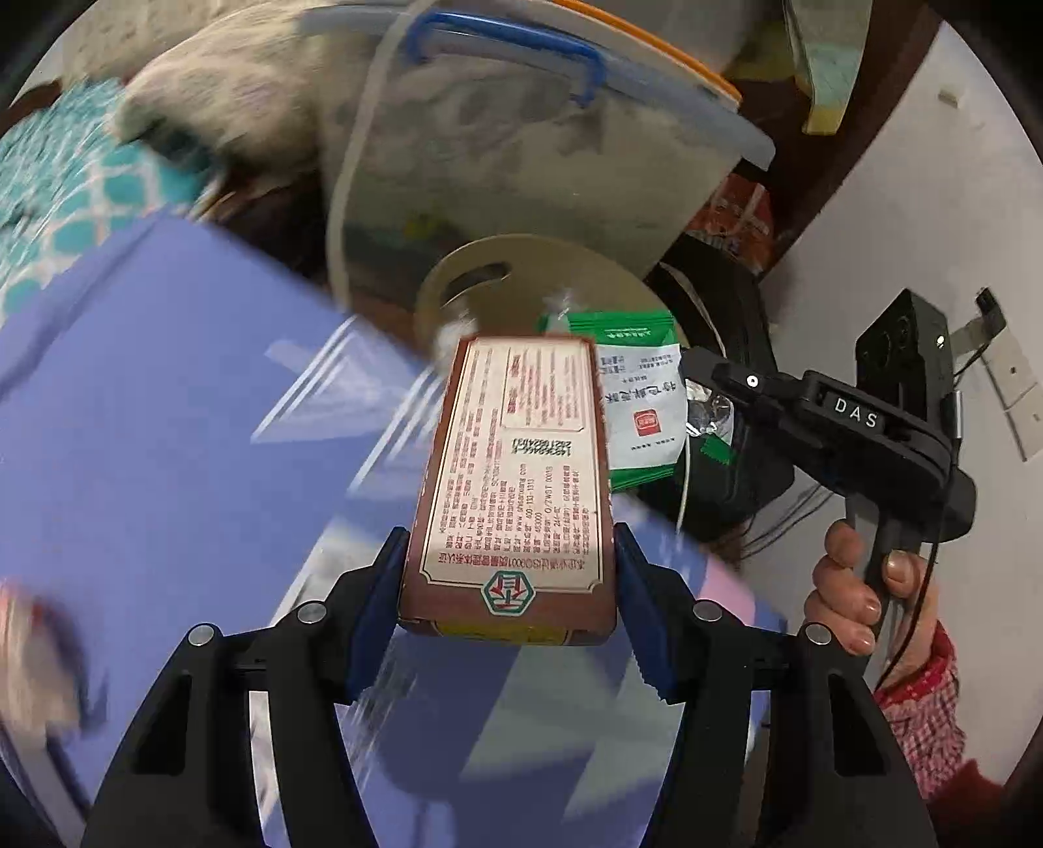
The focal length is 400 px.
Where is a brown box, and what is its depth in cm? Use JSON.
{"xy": [508, 558], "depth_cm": 10.1}
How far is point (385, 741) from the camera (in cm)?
11.9
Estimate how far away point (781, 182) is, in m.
0.69
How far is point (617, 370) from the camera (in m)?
0.19
